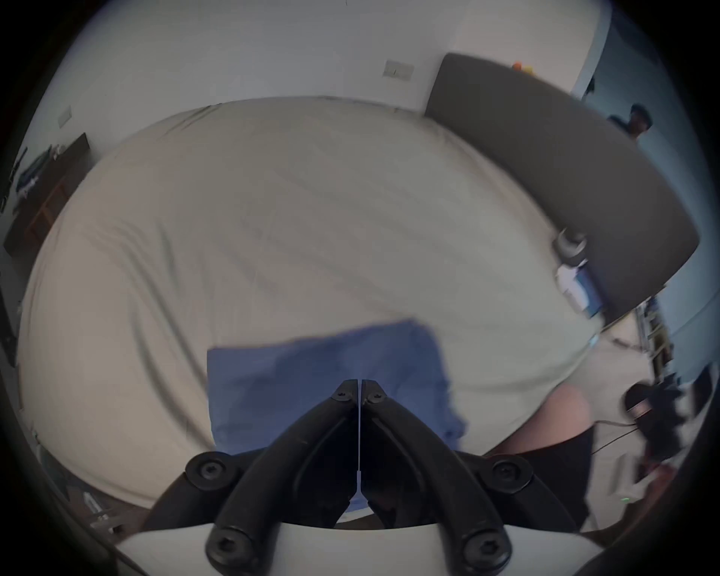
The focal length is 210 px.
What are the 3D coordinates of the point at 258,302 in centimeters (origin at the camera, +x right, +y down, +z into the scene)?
(-13.7, 1.8, 26.7)

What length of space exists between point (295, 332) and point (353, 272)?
0.19 metres

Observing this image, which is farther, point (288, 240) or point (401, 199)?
point (401, 199)

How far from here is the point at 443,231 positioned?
1.763 ft

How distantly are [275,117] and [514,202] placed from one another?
4.039 feet

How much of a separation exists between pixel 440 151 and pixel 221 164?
0.91 m

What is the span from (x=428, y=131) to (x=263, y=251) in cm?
119.9

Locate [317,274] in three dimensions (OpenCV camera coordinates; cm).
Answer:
(-7.4, -2.5, 36.2)

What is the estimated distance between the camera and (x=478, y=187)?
68.8cm

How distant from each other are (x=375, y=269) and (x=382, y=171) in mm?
413

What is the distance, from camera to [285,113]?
86.1 centimetres

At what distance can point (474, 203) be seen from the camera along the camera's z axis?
635 mm

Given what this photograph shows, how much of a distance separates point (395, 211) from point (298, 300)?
0.39 metres

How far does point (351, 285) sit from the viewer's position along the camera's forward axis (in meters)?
0.39

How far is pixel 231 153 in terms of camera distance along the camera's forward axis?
45.8cm

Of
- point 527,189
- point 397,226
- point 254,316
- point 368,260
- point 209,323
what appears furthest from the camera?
point 527,189

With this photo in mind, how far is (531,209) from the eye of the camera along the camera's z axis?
24.08 inches

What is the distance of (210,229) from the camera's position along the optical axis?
0.29 metres

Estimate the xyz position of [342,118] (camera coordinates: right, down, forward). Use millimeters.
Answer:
(-97, -945, 934)

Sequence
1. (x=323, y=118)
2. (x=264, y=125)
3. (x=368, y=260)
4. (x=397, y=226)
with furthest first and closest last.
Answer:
(x=323, y=118)
(x=264, y=125)
(x=397, y=226)
(x=368, y=260)

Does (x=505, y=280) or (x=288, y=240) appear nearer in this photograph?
(x=288, y=240)

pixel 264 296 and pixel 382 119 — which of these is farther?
pixel 382 119

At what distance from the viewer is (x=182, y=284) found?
21.1cm
